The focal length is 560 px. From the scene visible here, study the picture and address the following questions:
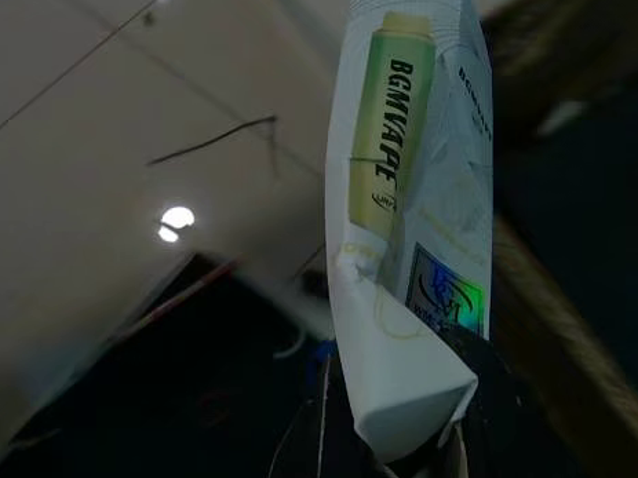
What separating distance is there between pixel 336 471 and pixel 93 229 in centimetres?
89.0

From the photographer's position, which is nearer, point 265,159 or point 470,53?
point 470,53

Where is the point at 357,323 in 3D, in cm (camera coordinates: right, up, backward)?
(0.5, -1.1, -6.9)

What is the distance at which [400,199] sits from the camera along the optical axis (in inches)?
3.65

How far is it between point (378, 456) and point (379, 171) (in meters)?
0.045

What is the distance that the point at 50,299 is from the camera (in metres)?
0.840

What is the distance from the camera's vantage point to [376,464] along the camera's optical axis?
2.57 inches

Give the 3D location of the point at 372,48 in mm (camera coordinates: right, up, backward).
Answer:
(10, 36, -107)

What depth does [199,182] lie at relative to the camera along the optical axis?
0.903 metres

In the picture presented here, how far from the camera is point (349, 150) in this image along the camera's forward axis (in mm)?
91

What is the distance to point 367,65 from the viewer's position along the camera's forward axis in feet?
0.342

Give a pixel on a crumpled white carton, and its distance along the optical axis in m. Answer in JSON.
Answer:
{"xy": [409, 218], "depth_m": 0.096}

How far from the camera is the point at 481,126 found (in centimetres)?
12.2

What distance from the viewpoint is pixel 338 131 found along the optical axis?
0.312ft

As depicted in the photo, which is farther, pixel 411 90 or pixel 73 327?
pixel 73 327

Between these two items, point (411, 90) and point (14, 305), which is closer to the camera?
point (411, 90)

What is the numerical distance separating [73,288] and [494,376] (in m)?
0.863
